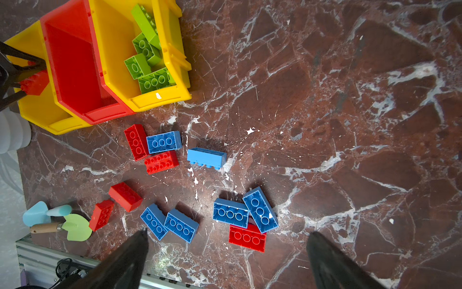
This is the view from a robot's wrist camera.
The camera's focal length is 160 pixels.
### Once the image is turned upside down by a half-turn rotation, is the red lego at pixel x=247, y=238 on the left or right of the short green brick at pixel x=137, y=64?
left

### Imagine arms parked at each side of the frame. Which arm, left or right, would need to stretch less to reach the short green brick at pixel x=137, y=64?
left

